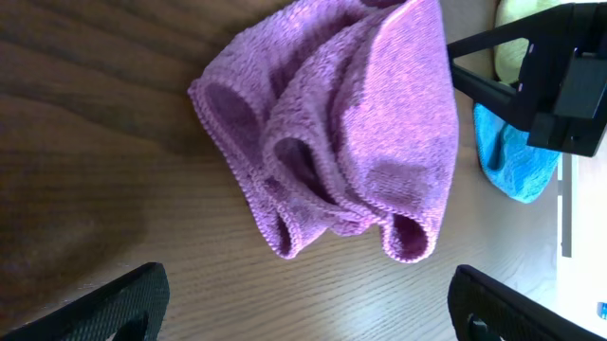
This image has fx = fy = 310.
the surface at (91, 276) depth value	102 mm
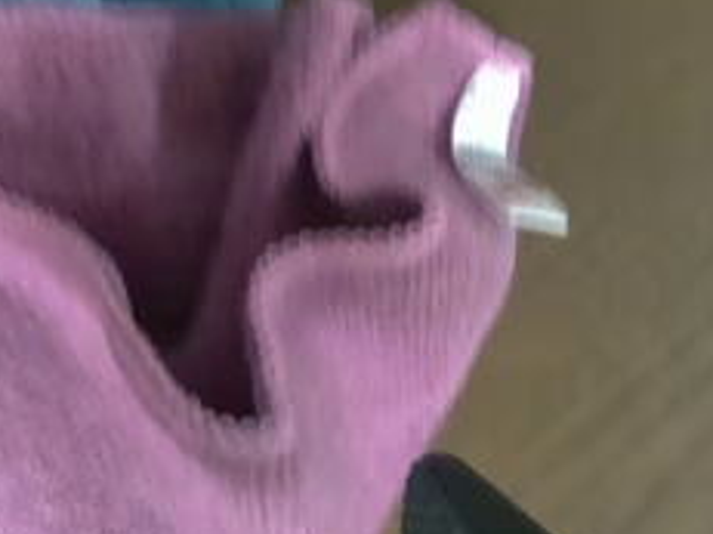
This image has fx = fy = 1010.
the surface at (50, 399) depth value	171 mm
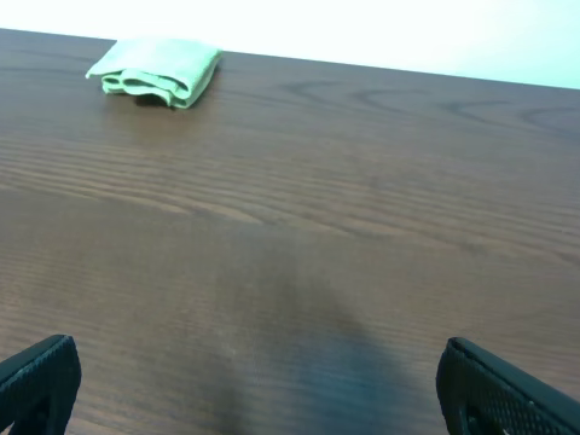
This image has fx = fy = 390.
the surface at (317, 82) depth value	526 mm
